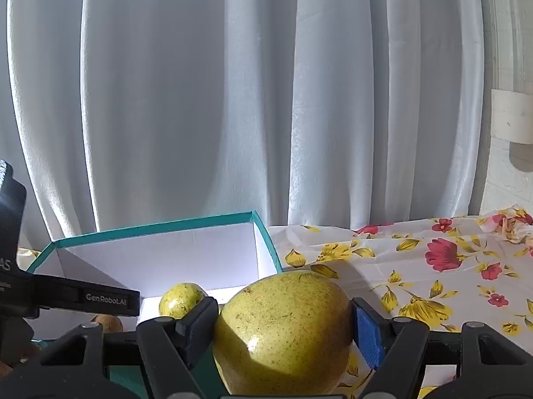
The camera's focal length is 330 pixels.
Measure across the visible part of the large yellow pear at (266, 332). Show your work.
Physical size ≈ 5.2 cm
Edge pixels: (214, 333), (351, 332)
Size in the image = √((351 − 214)² + (333 − 332)²) = 137 px
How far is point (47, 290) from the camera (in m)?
0.163
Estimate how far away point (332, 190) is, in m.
0.573
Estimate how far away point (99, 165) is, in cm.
46.2
